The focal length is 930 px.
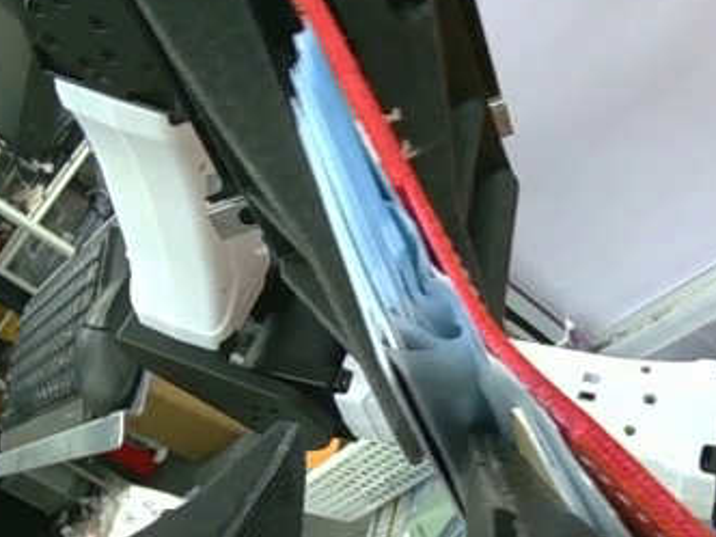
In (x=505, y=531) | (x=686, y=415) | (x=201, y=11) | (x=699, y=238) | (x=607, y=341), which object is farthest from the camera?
(x=607, y=341)

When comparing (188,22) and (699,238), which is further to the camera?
(699,238)

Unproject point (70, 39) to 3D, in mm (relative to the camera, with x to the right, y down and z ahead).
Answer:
(-94, -75, 318)

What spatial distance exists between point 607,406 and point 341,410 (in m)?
0.14

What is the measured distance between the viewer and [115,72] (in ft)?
1.08

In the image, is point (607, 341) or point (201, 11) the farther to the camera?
point (607, 341)

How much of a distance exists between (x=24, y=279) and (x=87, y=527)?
4.174 ft

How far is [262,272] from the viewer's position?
48.0 centimetres

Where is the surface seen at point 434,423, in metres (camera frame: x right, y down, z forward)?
(0.011, 0.023, 0.133)

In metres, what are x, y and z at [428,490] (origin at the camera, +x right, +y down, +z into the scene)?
(0.069, 0.217, 0.892)

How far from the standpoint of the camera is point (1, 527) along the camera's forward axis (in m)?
4.26

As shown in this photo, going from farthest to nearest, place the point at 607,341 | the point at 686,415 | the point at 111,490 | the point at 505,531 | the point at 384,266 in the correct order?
the point at 111,490, the point at 607,341, the point at 686,415, the point at 384,266, the point at 505,531

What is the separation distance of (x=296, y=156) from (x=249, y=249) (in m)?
0.28

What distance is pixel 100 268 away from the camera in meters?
0.68

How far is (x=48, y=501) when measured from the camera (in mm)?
4515

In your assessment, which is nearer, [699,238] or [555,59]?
[555,59]

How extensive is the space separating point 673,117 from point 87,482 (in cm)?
443.0

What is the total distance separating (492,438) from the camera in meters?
0.13

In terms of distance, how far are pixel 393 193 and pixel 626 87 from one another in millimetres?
574

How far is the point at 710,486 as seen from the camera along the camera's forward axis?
0.40 metres

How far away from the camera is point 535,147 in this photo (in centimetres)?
70.9

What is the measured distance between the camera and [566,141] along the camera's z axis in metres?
0.70

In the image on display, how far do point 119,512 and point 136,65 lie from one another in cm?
368.9
